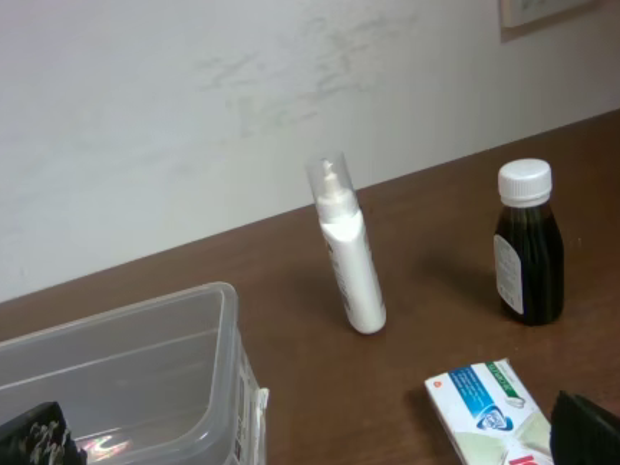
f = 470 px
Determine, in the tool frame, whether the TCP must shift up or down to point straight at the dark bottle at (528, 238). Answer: down
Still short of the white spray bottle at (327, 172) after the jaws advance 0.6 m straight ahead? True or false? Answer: false
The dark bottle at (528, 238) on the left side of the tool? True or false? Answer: false
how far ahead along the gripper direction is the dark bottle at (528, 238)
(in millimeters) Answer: approximately 207 mm
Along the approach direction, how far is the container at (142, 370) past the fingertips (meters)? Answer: approximately 0.200 m
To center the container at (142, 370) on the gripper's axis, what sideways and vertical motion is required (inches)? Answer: left: 4.3 in, down: 5.7 in
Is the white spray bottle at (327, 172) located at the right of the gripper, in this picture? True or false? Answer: true
